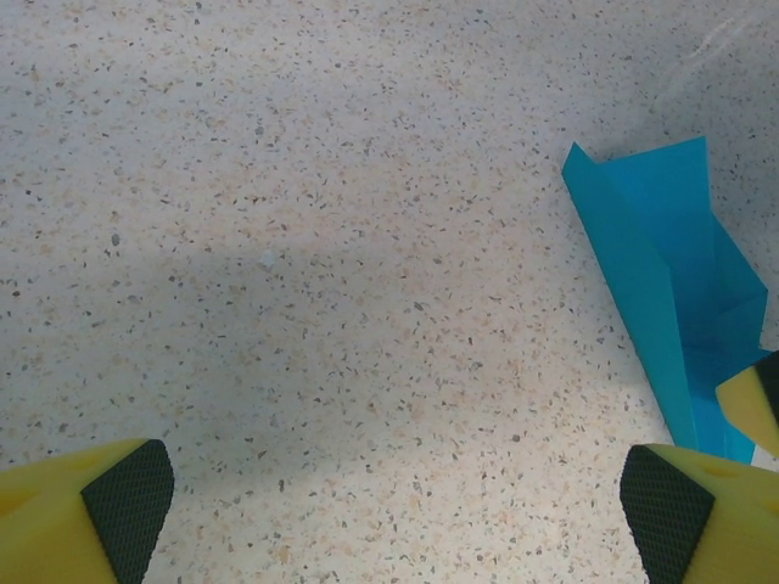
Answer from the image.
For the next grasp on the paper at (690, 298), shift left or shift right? right
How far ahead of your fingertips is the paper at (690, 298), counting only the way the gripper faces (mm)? Roughly 168 mm.
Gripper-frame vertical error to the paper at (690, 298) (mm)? Down by 50 mm.
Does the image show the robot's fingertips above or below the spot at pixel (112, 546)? Above.
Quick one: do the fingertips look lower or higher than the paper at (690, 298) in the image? Lower.
